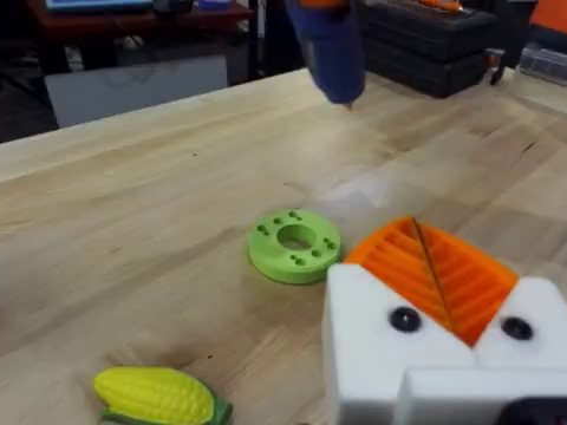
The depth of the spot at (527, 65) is 76.2 cm.
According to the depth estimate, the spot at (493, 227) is 47.2 cm from the camera.
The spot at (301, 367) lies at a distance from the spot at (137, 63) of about 145.6 cm.
